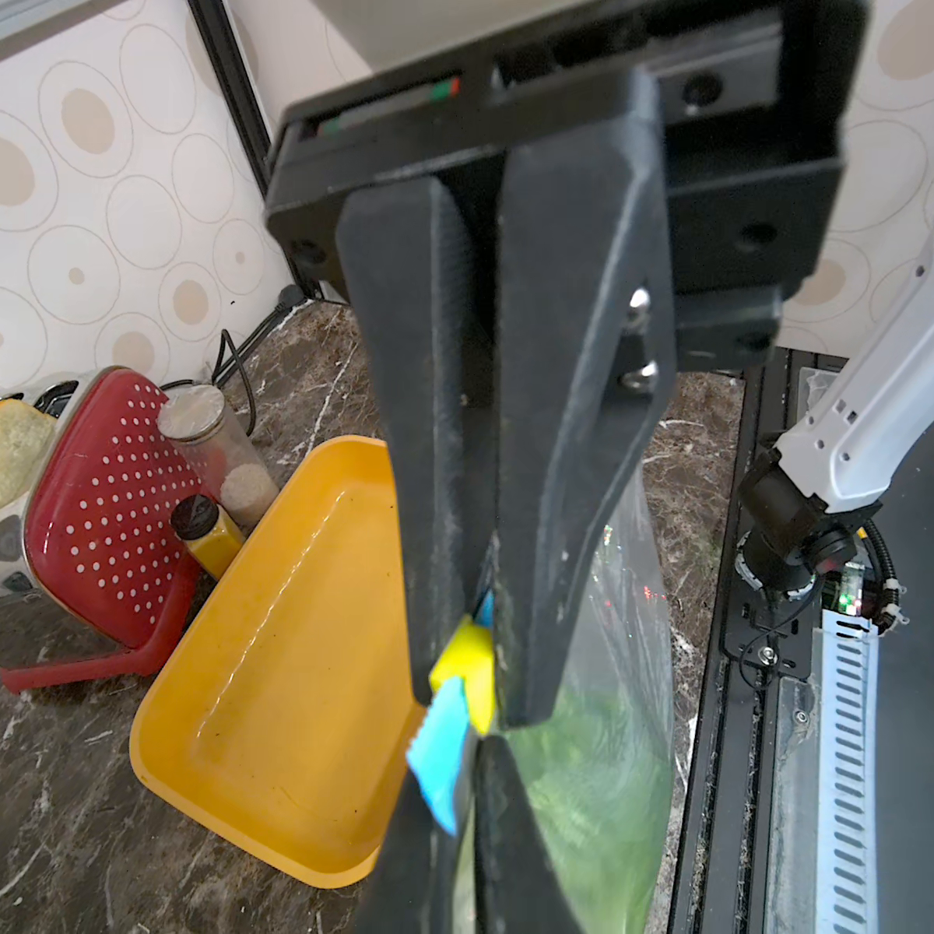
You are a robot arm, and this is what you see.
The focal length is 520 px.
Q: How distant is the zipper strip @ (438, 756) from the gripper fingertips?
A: It's 26 mm.
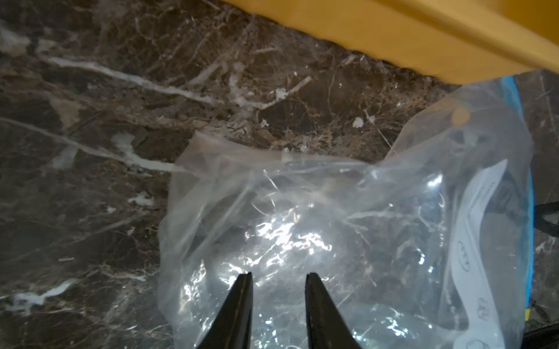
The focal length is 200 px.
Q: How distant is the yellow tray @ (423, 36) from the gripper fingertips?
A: It's 136 mm.
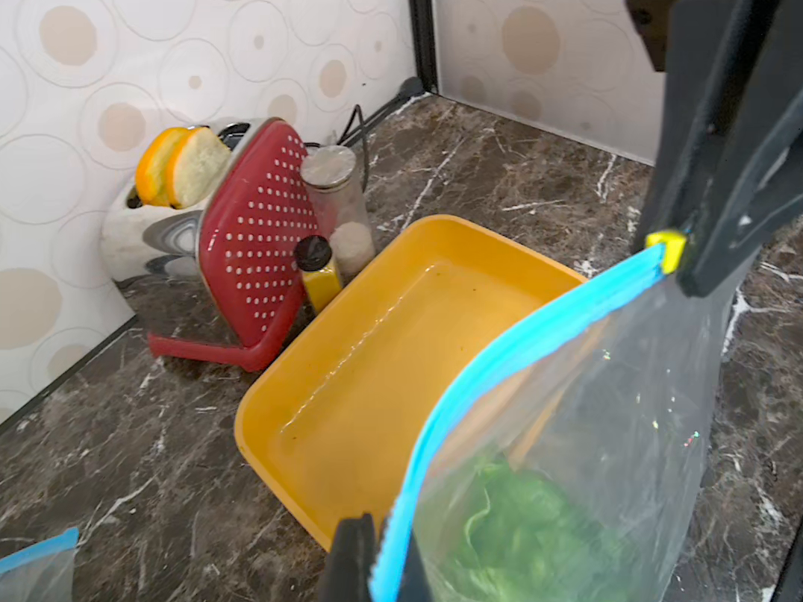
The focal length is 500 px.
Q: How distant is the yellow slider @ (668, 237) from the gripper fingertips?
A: It's 116 mm.
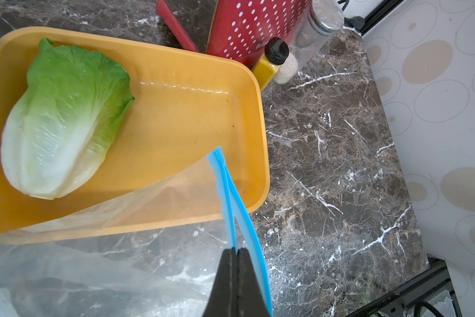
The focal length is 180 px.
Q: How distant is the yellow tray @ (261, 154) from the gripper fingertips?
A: It's 219 mm.
